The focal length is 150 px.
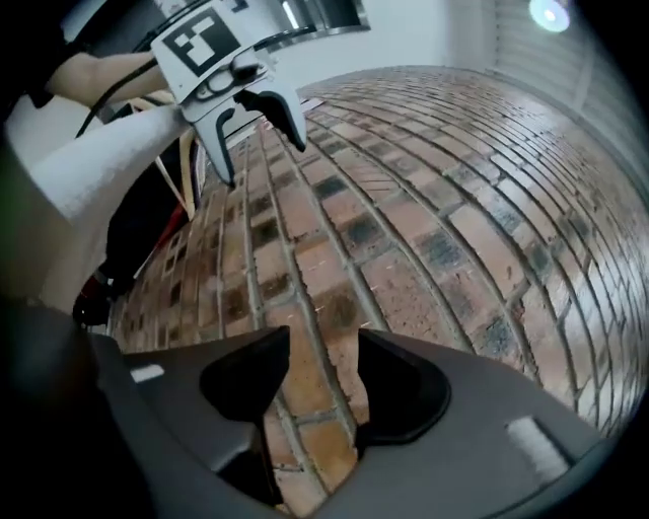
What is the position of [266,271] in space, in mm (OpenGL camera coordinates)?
(-73, -18, -184)

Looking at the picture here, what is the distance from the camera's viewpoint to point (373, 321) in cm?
12.5

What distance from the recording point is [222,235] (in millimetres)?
251

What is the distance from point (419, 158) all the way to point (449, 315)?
0.740 feet

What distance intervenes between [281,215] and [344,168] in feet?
0.41

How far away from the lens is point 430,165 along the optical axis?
0.18m

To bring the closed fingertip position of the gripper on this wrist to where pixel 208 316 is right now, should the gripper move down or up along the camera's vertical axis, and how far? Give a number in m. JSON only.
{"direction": "down", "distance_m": 0.034}

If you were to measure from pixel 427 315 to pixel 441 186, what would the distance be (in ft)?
0.54

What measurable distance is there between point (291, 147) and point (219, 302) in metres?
0.37

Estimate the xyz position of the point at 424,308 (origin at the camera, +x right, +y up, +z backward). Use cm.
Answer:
(8.7, -4.5, -11.6)

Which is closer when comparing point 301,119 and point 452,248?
point 452,248

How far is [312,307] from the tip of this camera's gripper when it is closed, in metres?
0.04

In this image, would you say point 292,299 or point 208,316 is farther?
point 208,316

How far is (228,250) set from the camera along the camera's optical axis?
0.23 meters

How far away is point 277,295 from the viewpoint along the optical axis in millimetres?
164

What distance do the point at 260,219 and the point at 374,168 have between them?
19.6 cm

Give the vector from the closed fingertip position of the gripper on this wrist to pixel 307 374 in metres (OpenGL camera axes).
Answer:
(-0.008, -0.054, -0.013)

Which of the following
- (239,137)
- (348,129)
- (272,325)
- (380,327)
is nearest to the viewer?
(380,327)

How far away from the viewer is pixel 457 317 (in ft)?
0.34

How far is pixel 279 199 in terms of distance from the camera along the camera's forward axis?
0.789ft

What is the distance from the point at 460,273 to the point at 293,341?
0.17m

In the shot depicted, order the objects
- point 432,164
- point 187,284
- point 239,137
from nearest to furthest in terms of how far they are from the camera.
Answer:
point 432,164 → point 187,284 → point 239,137

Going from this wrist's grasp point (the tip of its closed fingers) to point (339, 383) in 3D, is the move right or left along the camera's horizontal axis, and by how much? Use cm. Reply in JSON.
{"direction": "right", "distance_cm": 1.9}

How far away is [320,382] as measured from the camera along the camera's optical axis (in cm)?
11.3

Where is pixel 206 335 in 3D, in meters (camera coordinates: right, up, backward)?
(-0.166, -0.110, -0.170)

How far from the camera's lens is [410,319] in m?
0.12

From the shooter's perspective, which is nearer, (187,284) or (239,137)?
(187,284)
